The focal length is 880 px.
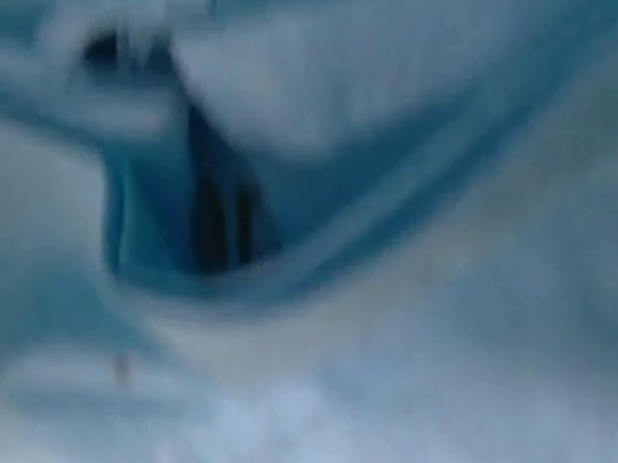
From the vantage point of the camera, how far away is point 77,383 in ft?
0.574

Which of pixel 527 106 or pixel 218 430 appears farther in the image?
pixel 218 430

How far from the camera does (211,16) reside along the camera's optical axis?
14.3 cm

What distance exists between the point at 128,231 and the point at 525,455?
74 millimetres

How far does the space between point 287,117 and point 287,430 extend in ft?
0.182

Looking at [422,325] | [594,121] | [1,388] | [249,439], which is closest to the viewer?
[594,121]

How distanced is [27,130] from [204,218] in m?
0.041

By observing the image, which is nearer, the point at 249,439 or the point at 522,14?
the point at 522,14

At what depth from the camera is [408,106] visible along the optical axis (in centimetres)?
12.4

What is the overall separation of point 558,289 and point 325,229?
1.39 inches

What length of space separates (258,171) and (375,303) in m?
0.028

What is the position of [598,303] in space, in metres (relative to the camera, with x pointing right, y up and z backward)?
(0.040, -0.010, -0.118)

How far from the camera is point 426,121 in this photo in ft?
0.404

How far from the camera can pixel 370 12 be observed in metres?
0.121

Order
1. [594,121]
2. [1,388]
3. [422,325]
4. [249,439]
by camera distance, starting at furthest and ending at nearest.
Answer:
[1,388] > [249,439] > [422,325] > [594,121]

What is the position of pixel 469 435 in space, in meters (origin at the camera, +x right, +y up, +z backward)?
(0.025, -0.032, -0.134)

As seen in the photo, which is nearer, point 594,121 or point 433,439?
point 594,121

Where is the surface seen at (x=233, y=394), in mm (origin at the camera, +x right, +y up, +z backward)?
(-13, -29, -154)

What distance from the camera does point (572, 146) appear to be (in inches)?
4.41

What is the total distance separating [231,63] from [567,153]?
5.1cm

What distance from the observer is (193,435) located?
16.4 cm

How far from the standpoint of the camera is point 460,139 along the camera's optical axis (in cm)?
12.0

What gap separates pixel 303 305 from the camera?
0.130 m
